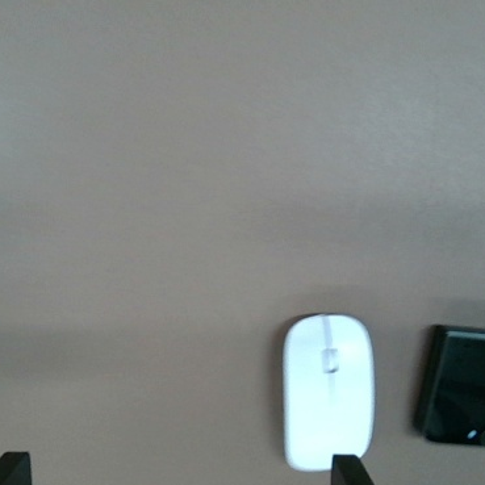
- Someone faces the lens and wants the phone. Starting from the mouse, which way should they reach, their right or left?
= left
- Which thirds line would the mouse have to cross the centre of the frame to reach: right or left?
= left
- Which gripper side, right or left, should face the phone for a sideways push, as the camera sees it?
= right
